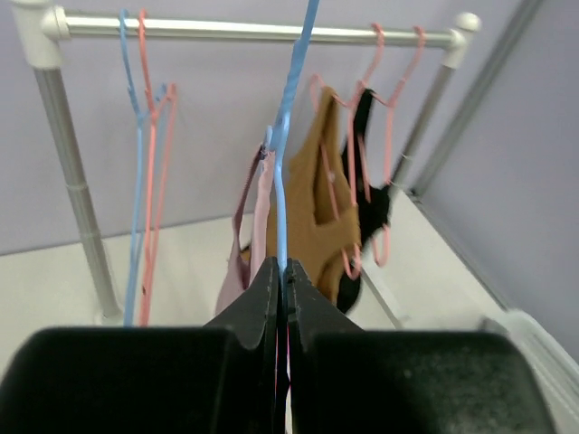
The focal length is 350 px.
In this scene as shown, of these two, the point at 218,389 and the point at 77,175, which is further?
the point at 77,175

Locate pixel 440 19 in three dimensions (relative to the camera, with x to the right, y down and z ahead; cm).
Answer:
(29.1, -39.2, 68.0)

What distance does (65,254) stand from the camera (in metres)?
0.708

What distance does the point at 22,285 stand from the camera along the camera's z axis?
0.648m

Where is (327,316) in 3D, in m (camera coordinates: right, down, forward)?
(0.009, 0.023, 0.084)

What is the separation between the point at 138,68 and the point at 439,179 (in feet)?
2.741

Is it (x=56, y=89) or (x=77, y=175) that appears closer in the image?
(x=56, y=89)

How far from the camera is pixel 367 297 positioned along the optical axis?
770mm

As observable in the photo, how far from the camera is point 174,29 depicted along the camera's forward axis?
1.036 feet

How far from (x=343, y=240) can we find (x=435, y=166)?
0.679 metres

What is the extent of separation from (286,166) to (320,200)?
0.257 meters

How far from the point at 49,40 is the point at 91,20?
0.122 feet

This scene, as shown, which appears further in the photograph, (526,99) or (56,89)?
(526,99)

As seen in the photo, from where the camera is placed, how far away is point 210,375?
3.1cm

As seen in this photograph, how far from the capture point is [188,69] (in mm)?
556

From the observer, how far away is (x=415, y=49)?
2.312 feet

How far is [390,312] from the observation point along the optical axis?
74.0cm

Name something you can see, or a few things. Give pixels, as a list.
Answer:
- light-blue hanger (281,136)
